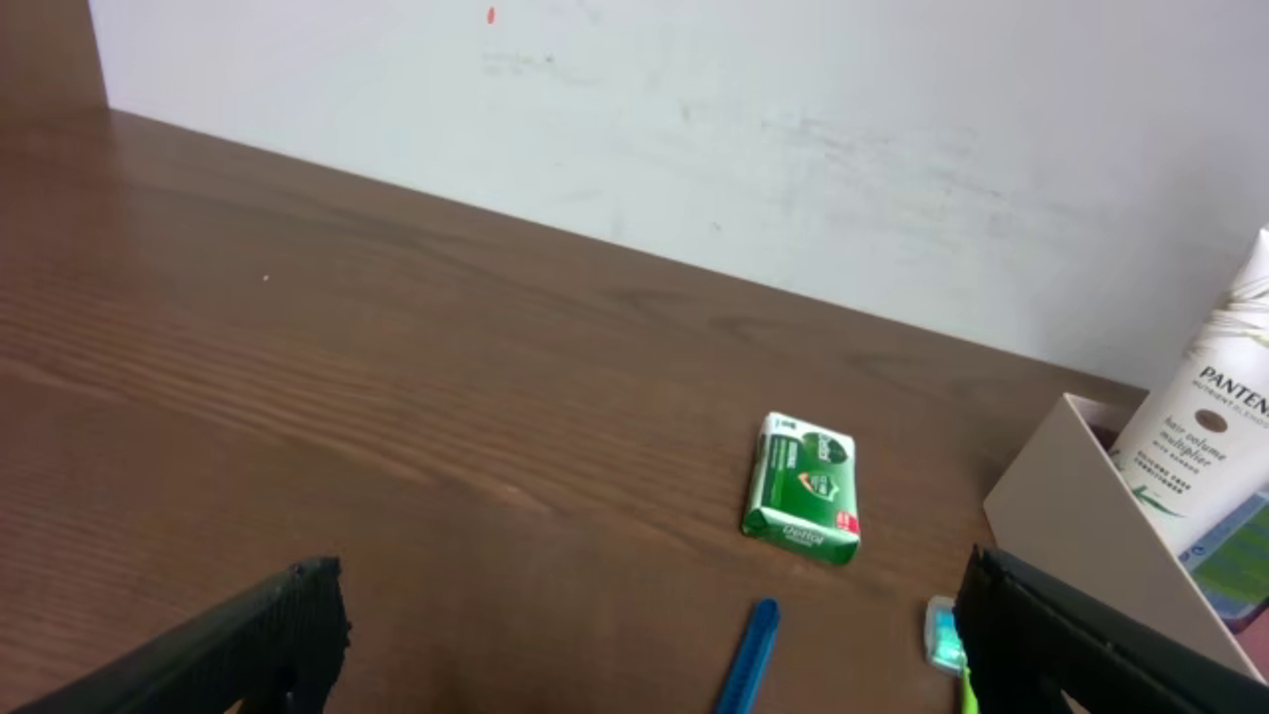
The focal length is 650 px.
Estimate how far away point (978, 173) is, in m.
0.546
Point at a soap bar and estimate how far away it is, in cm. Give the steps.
Pixel: (800, 512)
Endpoints: (754, 474), (855, 503)
Size in pixels = √((855 − 754)² + (503 − 474)²) = 105 px
Physical size ≈ 5.5 cm
Depth = focal length × physical size / size in pixels = 650 × 5.5 / 105 = 34.0 cm
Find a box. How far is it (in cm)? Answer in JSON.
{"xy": [1067, 522], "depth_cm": 32.5}
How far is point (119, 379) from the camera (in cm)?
32.8
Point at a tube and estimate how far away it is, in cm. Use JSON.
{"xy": [1192, 445], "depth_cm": 29.4}
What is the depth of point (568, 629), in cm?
27.2
